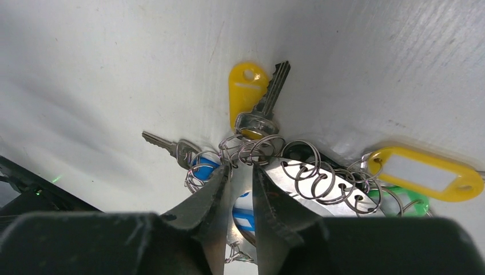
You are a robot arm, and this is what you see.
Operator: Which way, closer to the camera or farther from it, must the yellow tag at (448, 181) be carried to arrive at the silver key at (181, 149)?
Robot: farther
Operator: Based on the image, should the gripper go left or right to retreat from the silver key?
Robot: right
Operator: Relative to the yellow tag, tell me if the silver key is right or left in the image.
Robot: left
